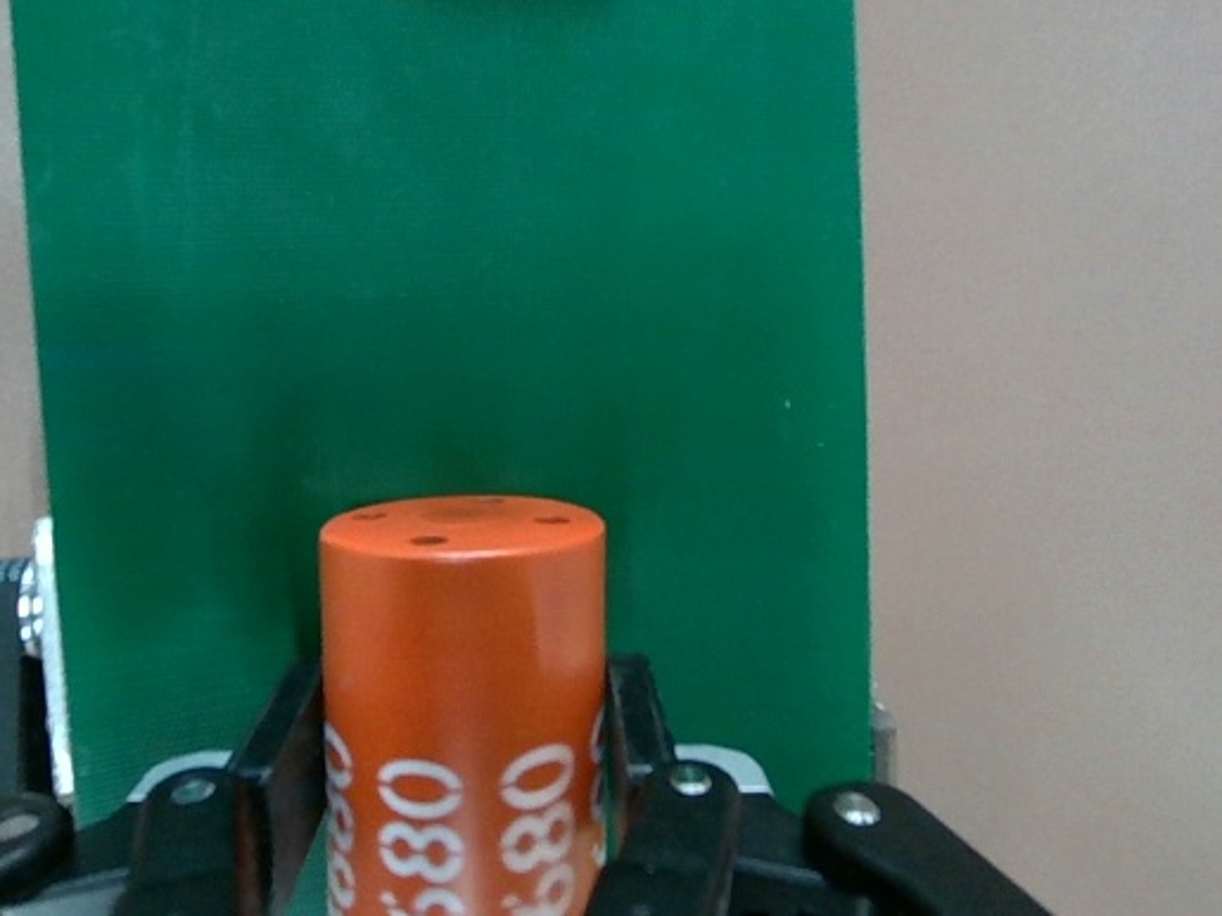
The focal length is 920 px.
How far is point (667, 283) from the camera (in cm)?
17.1
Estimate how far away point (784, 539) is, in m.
0.177
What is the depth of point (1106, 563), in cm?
28.1
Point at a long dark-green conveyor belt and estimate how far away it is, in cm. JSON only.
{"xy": [440, 255], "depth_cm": 16.2}
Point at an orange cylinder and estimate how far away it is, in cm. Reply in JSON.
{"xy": [463, 729], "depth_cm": 12.5}
